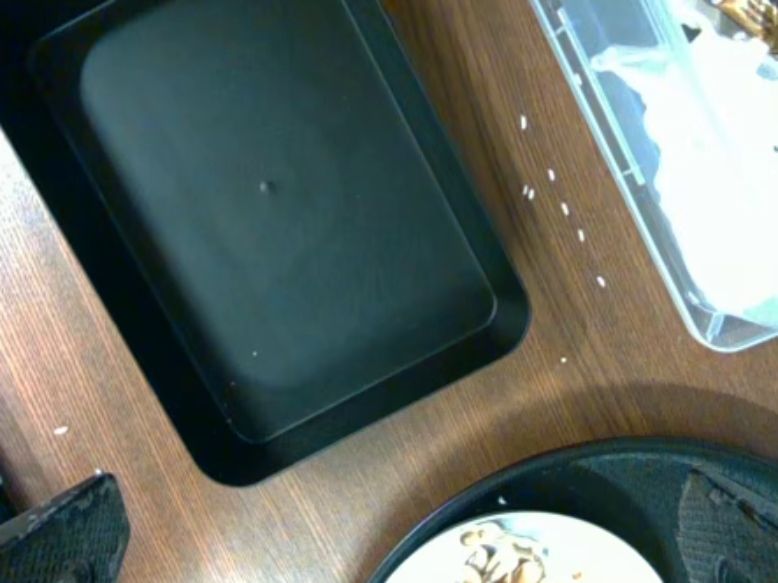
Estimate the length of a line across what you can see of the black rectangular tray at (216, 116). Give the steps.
True size ≈ 19.5 cm
Edges: (78, 254), (416, 83)
Size in the image = √((416 − 78)² + (254 − 83)²) = 379 px
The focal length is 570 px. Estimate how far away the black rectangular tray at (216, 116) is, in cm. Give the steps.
Depth = focal length × true size ÷ size in the image = 570 × 19.5 ÷ 379 = 29.3 cm
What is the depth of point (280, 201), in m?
0.313
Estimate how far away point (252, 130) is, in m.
0.310
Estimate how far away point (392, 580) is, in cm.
32.1
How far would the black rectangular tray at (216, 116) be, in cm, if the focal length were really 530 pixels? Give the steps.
Depth = focal length × true size ÷ size in the image = 530 × 19.5 ÷ 379 = 27.3 cm
